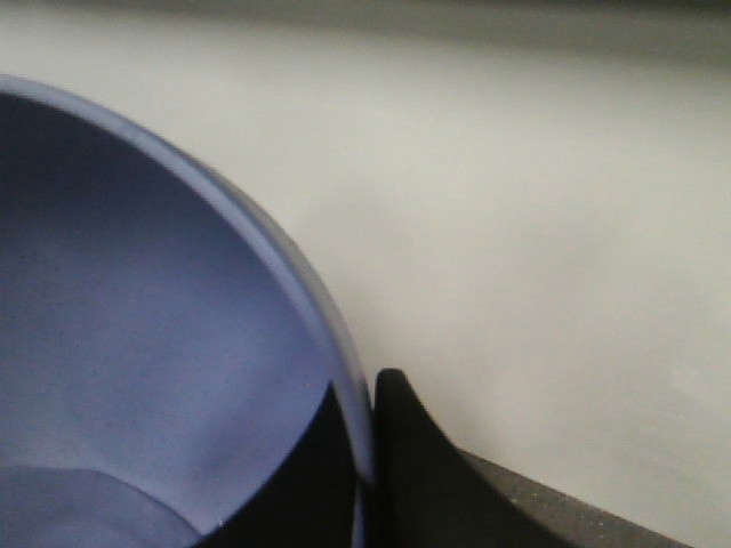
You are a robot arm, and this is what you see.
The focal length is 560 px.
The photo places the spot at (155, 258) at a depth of 5.5 inches.
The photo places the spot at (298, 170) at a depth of 15.1 inches.
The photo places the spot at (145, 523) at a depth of 5.8 inches.
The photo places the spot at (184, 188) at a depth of 4.9 inches.
